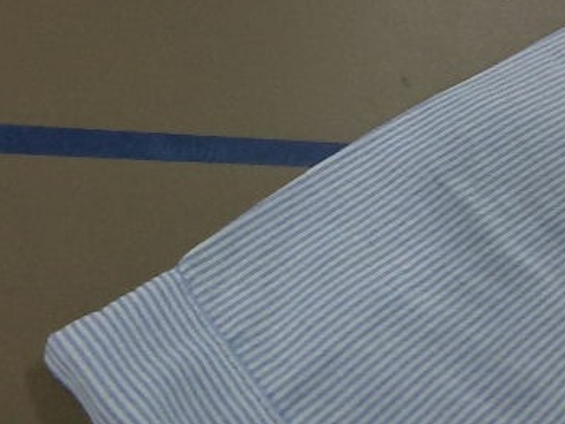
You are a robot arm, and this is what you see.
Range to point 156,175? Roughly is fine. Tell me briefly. Close to 0.22 meters.
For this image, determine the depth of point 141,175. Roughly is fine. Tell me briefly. Looks like 0.22 meters.
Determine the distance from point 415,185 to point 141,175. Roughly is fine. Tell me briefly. About 0.08 meters.
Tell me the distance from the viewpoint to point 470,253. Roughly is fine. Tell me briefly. Around 0.23 meters.
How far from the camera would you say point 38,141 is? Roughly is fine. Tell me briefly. Depth: 0.22 meters.
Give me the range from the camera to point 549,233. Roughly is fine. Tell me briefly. Close to 0.24 meters.
